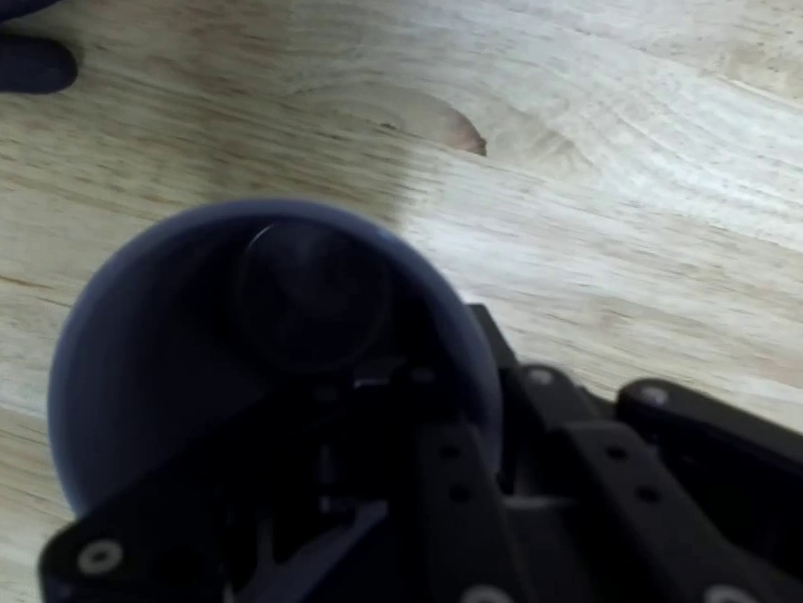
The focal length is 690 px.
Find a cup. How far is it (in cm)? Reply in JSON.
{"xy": [186, 338], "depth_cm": 20.9}
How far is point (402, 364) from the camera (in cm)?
13.4
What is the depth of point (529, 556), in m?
0.087
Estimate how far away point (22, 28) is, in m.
0.247
